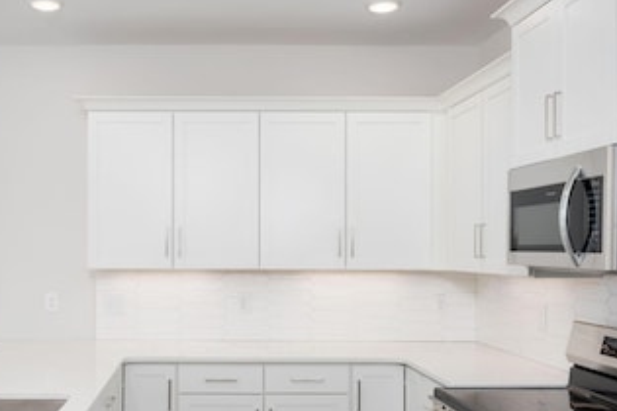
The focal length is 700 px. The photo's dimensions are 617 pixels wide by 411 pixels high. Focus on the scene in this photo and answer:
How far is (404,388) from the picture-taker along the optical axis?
3.58 meters

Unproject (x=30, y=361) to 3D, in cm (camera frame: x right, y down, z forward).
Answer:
(-132, 74, 312)

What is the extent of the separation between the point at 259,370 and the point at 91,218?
1216 mm

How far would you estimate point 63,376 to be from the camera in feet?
8.99

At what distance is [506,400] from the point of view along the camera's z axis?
2595 mm

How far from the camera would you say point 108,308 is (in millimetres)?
3931

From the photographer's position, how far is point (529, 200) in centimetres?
268

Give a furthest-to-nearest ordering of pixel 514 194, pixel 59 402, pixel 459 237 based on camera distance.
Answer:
1. pixel 459 237
2. pixel 514 194
3. pixel 59 402

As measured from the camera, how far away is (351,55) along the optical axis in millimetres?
4277

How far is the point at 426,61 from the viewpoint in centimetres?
435

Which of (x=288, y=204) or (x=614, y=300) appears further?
(x=288, y=204)

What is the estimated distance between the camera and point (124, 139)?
3730mm

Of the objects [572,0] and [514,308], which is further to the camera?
[514,308]

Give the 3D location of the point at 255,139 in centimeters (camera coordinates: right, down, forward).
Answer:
(-30, -35, 385)

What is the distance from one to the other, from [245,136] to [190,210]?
0.50 m

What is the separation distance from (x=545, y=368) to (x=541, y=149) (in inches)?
47.0

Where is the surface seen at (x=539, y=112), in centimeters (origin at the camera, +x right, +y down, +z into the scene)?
(80, -32, 271)

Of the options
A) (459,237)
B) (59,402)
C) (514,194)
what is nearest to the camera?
(59,402)

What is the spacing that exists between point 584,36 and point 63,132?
2.74 m

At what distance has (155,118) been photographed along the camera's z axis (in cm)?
376

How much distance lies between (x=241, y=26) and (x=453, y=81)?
1323 mm

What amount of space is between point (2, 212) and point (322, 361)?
6.64ft

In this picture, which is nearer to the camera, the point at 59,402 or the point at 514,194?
the point at 59,402
